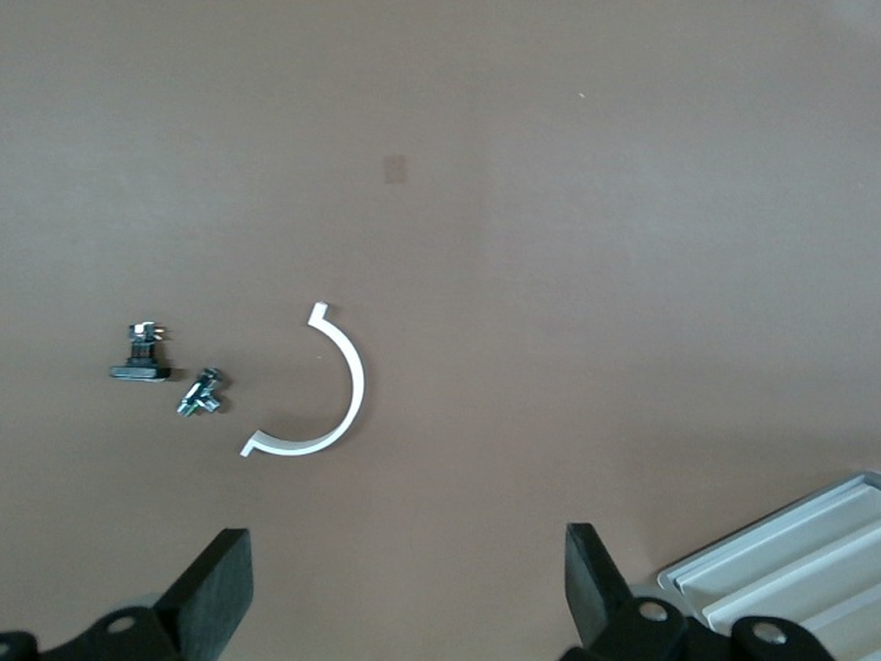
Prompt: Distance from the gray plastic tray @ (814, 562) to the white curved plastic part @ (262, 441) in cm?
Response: 64.1 centimetres

